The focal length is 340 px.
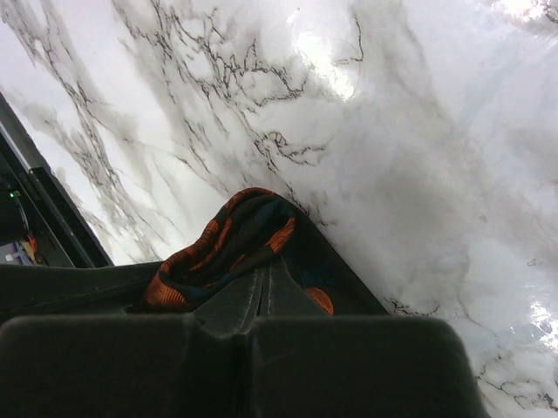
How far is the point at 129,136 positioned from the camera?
210mm

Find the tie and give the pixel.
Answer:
(236, 248)

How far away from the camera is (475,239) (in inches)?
4.58

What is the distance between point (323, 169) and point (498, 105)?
0.064m

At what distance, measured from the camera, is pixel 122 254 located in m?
0.267

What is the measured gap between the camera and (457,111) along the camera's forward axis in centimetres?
10.7

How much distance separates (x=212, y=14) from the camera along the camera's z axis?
14.7 cm

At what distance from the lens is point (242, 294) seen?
9.3 centimetres

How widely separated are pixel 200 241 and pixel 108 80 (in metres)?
0.147

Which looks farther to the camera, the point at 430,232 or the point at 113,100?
the point at 113,100

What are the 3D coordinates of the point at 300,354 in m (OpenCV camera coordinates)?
(0.002, 0.013, 0.031)

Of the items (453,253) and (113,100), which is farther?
(113,100)

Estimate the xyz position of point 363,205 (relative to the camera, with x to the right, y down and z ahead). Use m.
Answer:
(0.032, -0.002, 0.136)

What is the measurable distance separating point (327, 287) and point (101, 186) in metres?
0.191

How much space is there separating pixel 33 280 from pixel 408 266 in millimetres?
121

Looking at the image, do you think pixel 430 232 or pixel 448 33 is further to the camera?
pixel 430 232

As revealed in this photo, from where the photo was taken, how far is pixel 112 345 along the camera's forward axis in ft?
0.105

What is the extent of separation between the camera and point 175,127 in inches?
7.22
